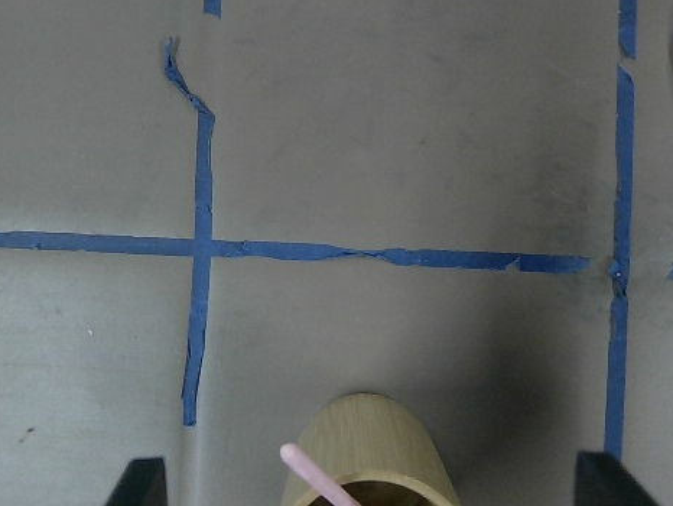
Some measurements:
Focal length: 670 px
Input: What's the camera depth reading for pixel <201, 391>? Use inches. Round it.
Output: 15 inches
Input: What's the camera's distance to pixel <582, 353>? Use inches. Round it.
Output: 15 inches
Input: What's the distance between pixel <405, 74> and pixel <103, 20>? Use inches. Round it.
Output: 7 inches
Input: Would you say pixel <455, 233> sits under 24 inches away from the camera?
Output: Yes
Input: How far does pixel <103, 20> lie from the point of view of this shot? Use inches. Round it.
Output: 15 inches
